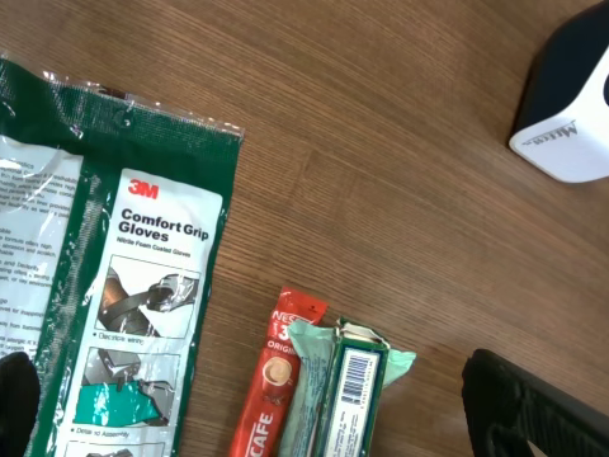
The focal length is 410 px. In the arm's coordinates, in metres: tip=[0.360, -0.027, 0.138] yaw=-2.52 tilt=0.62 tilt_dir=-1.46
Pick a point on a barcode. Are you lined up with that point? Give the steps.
Barcode: at (358, 362)
Going straight down, the gripper lands at: (167, 309)
Error right in the picture: about 0.085 m
Error up in the picture: about -0.022 m
Picture right, in the arm's axes = (cos(yaw), sin(yaw)) = (cos(-2.52), sin(-2.52)) = (-0.813, -0.582)
Picture up, in the arm's axes = (-sin(yaw), cos(yaw)) = (0.582, -0.813)
Move = error right * picture right + error up * picture up = 0.085 * (-0.813, -0.582) + (-0.022) * (0.582, -0.813) = (-0.082, -0.032) m
Target = tip + move = (0.360, -0.027) + (-0.082, -0.032) = (0.278, -0.059) m
Length of the move = sqrt((-0.082)^2 + (-0.032)^2) = 0.088 m
Lined up (within 0.02 m)? 0.088 >= 0.02, so no
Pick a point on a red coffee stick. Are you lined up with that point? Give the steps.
Red coffee stick: at (298, 306)
Going straight down, the gripper lands at: (167, 309)
Error right in the picture: about 0.081 m
Error up in the picture: about 0.000 m
Picture right, in the arm's axes = (cos(yaw), sin(yaw)) = (cos(-2.52), sin(-2.52)) = (-0.813, -0.582)
Picture up, in the arm's axes = (-sin(yaw), cos(yaw)) = (0.582, -0.813)
Move = error right * picture right + error up * picture up = 0.081 * (-0.813, -0.582) + 0.000 * (0.582, -0.813) = (-0.066, -0.047) m
Target = tip + move = (0.360, -0.027) + (-0.066, -0.047) = (0.294, -0.074) m
Length of the move = sqrt((-0.066)^2 + (-0.047)^2) = 0.081 m
Lined up (within 0.02 m)? 0.081 >= 0.02, so no
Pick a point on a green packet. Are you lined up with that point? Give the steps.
Green packet: at (90, 205)
Going straight down, the gripper lands at: (167, 309)
Error right in the picture: about -0.041 m
Error up in the picture: about 0.055 m
Picture right, in the arm's axes = (cos(yaw), sin(yaw)) = (cos(-2.52), sin(-2.52)) = (-0.813, -0.582)
Picture up, in the arm's axes = (-sin(yaw), cos(yaw)) = (0.582, -0.813)
Move = error right * picture right + error up * picture up = -0.041 * (-0.813, -0.582) + 0.055 * (0.582, -0.813) = (0.065, -0.021) m
Target = tip + move = (0.360, -0.027) + (0.065, -0.021) = (0.425, -0.048) m
Length of the move = sqrt(0.065^2 + (-0.021)^2) = 0.068 m
Lined up (within 0.02 m)? 0.068 >= 0.02, so no
